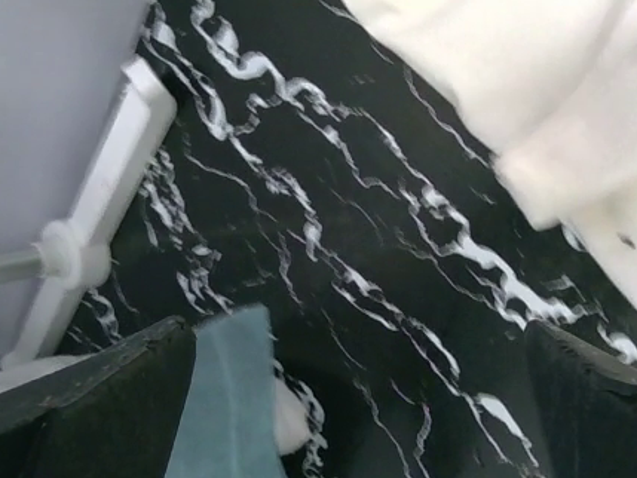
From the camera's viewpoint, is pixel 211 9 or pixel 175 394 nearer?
pixel 175 394

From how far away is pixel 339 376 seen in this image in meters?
0.335

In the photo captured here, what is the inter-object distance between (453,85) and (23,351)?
486mm

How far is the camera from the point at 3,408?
0.088 metres

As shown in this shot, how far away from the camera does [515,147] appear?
0.208 m

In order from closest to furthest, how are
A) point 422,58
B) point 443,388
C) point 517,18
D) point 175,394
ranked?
point 175,394
point 517,18
point 422,58
point 443,388

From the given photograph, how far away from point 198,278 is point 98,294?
0.135 metres

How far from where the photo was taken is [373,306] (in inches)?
12.29

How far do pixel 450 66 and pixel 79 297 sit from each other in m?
0.392

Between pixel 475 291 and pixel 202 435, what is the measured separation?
139 millimetres

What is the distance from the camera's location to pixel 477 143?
26.1 cm

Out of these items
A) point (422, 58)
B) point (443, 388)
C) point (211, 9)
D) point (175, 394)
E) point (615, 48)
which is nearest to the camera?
point (175, 394)

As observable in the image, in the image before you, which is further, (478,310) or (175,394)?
(478,310)

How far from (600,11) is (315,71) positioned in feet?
0.487

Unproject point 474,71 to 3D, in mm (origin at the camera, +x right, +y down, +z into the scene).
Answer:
(66, -71, 244)

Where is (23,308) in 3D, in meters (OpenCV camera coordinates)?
(-0.265, 0.063, 0.539)

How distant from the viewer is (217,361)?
8.61 inches

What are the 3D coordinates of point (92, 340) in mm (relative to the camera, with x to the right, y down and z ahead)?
(-195, 89, 515)

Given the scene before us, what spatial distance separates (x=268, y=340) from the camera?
0.771 feet

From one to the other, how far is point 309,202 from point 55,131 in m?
0.213

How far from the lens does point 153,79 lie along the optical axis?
0.373 metres

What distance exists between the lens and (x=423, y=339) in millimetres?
294

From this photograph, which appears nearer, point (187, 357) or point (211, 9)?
point (187, 357)
